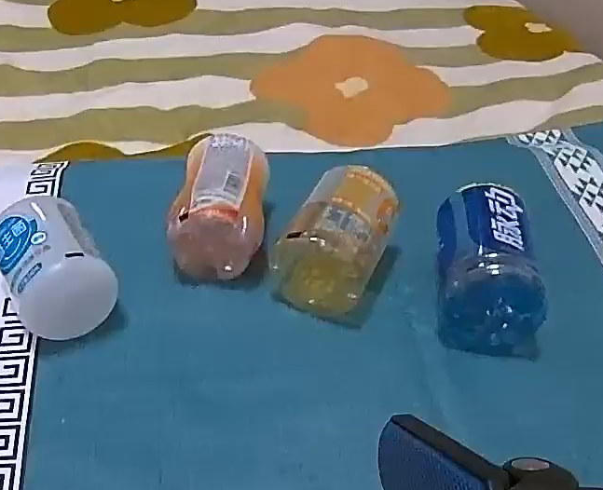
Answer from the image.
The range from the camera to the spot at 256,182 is 44.8 cm.
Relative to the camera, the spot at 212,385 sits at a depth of 38.2 cm.
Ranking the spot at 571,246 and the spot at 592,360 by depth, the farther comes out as the spot at 571,246.
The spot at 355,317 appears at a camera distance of 42.6 cm.
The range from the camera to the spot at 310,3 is 117.4 cm.
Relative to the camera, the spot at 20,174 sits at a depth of 51.6 cm.
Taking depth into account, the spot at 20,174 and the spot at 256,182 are 20.4 cm apart.
